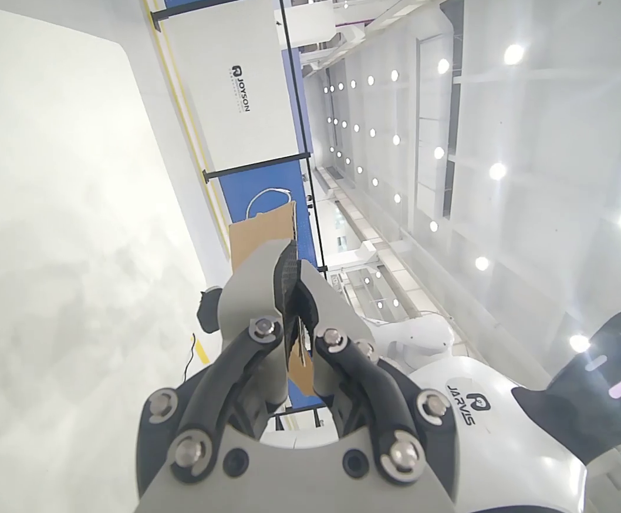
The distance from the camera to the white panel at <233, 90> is 2.71 m.
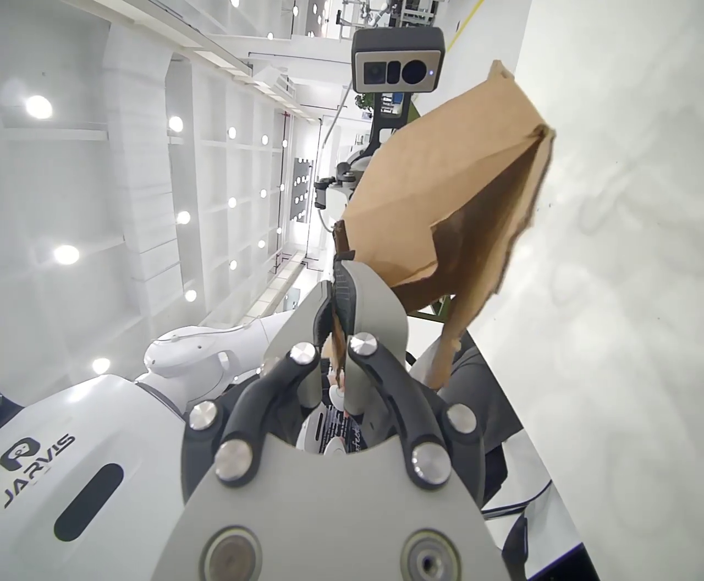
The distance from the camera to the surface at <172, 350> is 0.42 m.
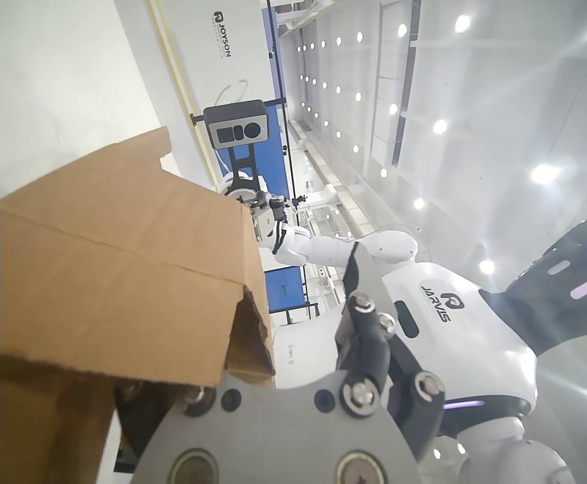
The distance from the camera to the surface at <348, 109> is 6.02 m.
